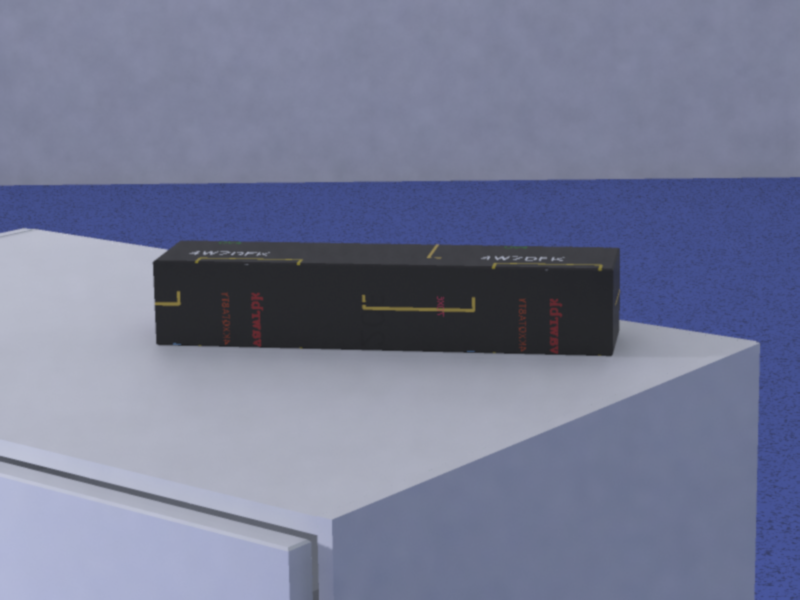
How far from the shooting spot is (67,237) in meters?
1.221

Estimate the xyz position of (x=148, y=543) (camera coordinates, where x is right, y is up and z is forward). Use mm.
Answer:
(-90, -87, 774)

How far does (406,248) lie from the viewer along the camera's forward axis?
38.63 inches

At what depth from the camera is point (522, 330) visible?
3.098 feet

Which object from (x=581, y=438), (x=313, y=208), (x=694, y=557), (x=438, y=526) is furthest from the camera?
(x=313, y=208)

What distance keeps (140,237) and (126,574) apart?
133.25 inches

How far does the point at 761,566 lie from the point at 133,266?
1.325 meters

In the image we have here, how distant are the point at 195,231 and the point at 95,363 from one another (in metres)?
3.258

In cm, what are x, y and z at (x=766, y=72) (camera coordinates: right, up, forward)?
(78.3, 48.6, 462.2)

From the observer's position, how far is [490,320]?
94.6cm

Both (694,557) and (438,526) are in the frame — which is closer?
(438,526)

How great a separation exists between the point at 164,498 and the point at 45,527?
0.392 meters

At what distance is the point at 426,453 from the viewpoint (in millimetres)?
806

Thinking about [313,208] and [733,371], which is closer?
[733,371]

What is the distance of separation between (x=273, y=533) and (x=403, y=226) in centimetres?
346.3

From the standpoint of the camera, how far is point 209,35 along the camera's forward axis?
15.240 feet

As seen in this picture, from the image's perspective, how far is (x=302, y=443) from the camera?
2.694 ft

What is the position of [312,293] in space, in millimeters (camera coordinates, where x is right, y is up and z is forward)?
(-39, 3, 956)

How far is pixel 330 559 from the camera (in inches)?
28.97

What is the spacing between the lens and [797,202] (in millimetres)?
4381

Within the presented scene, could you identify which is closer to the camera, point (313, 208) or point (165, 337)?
point (165, 337)

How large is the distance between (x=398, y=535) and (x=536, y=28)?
12.867ft

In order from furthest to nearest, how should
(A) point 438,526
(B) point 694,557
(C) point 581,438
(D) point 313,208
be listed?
(D) point 313,208 > (B) point 694,557 > (C) point 581,438 > (A) point 438,526
